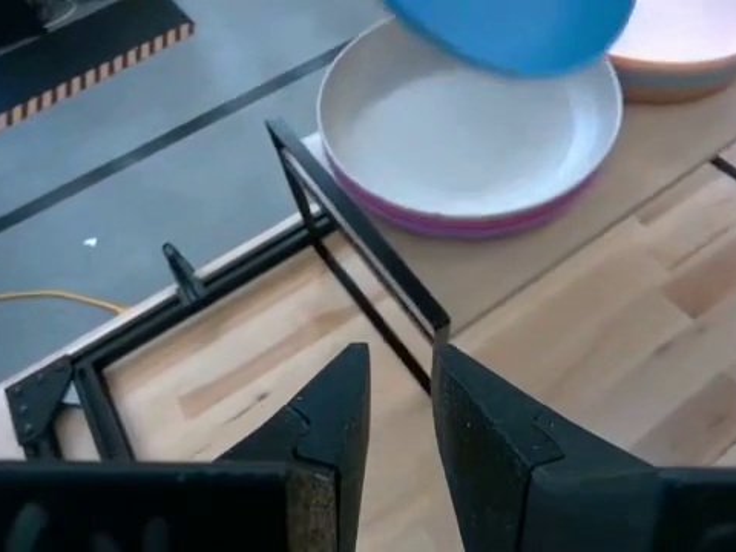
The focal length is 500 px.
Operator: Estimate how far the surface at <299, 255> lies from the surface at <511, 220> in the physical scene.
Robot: 11 inches
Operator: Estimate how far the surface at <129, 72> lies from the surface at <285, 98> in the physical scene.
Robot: 30 inches
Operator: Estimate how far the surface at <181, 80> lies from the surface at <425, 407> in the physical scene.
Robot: 81 inches
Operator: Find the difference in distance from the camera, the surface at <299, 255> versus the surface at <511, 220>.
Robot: 9 inches
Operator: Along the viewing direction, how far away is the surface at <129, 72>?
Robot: 84 inches
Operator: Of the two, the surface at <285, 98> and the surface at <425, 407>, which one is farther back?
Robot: The surface at <285, 98>
